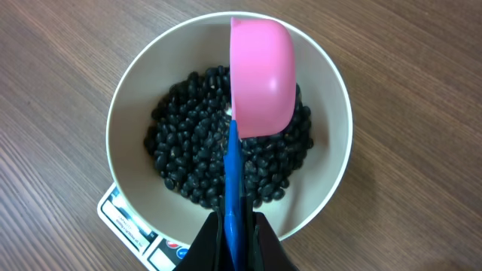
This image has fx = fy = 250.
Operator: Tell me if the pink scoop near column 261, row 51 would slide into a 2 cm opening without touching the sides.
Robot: no
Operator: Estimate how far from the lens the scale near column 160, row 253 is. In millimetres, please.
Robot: 234
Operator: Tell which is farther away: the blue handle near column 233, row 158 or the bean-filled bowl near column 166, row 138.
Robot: bean-filled bowl
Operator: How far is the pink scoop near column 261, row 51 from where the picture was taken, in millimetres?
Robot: 126
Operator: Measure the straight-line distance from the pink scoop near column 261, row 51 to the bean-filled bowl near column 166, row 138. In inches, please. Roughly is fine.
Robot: 5
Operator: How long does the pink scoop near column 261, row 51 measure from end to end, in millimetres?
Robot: 65
